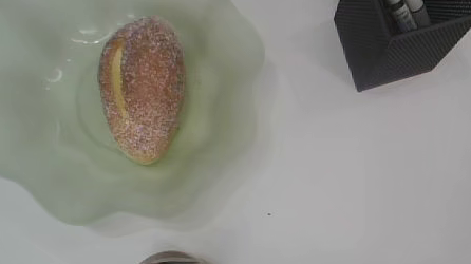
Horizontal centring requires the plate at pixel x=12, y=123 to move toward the right.
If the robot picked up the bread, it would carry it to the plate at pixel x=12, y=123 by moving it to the left in the frame.
